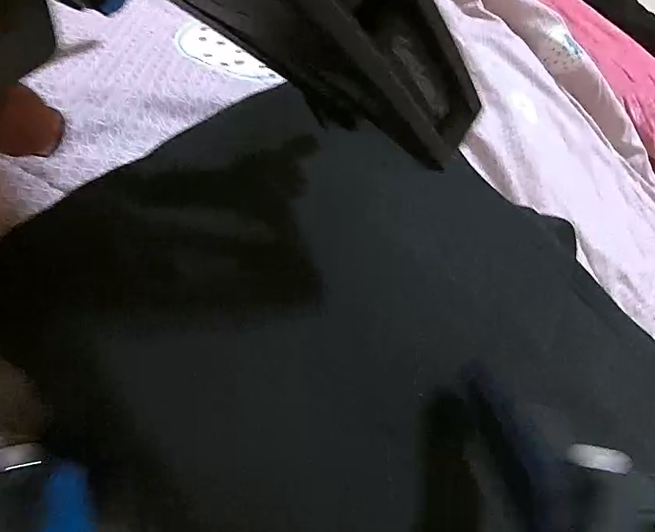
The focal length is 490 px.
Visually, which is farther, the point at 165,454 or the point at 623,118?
the point at 623,118

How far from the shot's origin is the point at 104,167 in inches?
5.43

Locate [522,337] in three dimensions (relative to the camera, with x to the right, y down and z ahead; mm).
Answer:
(76, 29, 178)

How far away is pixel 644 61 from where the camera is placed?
0.641 meters

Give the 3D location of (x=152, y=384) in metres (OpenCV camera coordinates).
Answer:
(-0.036, 0.025, 0.095)

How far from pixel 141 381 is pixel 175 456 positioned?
0.057 feet

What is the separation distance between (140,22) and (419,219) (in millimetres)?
155

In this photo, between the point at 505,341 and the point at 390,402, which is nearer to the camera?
the point at 390,402

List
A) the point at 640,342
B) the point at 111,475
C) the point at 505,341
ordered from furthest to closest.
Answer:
the point at 640,342, the point at 505,341, the point at 111,475

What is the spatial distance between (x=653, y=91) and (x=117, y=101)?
0.773m

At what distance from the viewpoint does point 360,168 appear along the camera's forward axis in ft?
0.581

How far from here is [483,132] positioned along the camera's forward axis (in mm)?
292

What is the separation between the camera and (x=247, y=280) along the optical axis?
12.3cm

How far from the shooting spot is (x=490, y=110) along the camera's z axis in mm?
328

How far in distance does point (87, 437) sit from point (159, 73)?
147 mm

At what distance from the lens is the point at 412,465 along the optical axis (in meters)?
0.114

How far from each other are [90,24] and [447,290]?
0.185 metres

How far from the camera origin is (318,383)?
0.378 ft

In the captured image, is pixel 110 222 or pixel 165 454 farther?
pixel 110 222

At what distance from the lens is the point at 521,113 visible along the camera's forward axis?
0.382 metres

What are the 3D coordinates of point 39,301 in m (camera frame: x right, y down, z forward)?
(-0.065, 0.009, 0.096)

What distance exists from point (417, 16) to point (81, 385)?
0.307ft

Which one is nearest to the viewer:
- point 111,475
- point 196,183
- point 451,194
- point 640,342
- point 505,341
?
point 111,475
